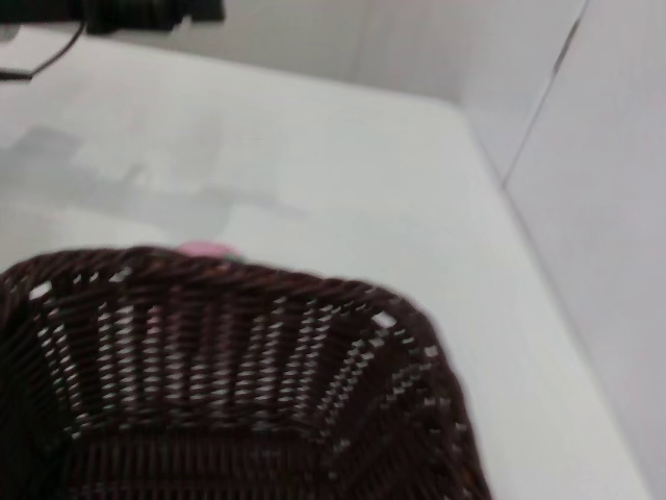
Could you estimate how far the spot at (165, 401) is from the camera (cm)?
Answer: ~34.6 cm.
What's the range from the camera to the spot at (276, 480) (cm)?
Answer: ~34.0 cm.
What's the distance to the spot at (86, 416) from the camera position (cm)?
Answer: ~33.7 cm.
Guess how far the spot at (230, 394) is from the lens. Measure in cm.
Answer: ~35.2 cm.
How much is the distance from the spot at (230, 394) to the spot at (179, 426) (cm)?
Answer: ~3.3 cm.
What's the distance to the spot at (168, 484) from the camera position (cm)?
Answer: ~32.5 cm.
